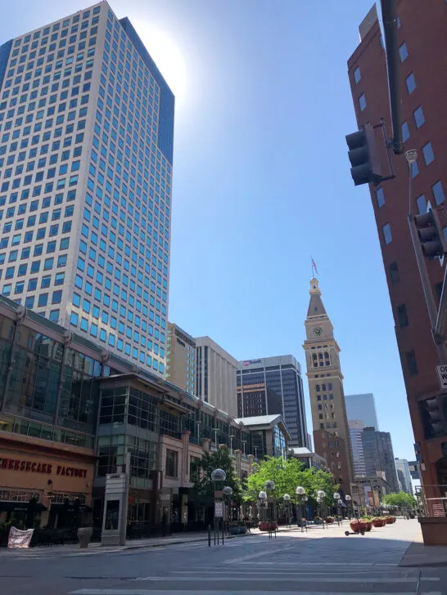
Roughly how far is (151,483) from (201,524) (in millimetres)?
10926

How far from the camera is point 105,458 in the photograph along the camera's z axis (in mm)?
49125

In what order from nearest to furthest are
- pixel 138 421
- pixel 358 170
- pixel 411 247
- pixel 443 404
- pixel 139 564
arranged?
pixel 358 170 < pixel 443 404 < pixel 139 564 < pixel 411 247 < pixel 138 421

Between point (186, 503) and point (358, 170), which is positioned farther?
point (186, 503)

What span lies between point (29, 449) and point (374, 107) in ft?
148

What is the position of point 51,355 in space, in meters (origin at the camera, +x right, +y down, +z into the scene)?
(-17.14, 5.74, 47.19)

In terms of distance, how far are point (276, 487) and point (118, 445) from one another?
102 ft

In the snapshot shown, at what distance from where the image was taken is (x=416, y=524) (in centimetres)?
6900

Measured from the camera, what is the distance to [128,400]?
50.6m

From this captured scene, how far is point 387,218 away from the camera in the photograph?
4528 centimetres

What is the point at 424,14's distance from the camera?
4153cm

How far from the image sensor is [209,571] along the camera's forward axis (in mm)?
15875

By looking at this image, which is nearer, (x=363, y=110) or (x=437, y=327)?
(x=437, y=327)

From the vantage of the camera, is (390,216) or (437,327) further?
(390,216)

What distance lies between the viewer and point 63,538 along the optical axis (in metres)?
34.0

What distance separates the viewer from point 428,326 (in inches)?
1528

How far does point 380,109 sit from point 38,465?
45.3 metres

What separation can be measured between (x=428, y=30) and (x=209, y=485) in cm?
4998

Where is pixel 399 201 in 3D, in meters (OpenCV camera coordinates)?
(16.25, -8.90, 43.91)

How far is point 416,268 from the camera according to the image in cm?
4138

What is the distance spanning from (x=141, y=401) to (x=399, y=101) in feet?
163

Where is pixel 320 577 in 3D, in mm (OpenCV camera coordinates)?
(2804, 8104, 13711)

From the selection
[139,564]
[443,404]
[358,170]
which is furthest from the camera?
[139,564]
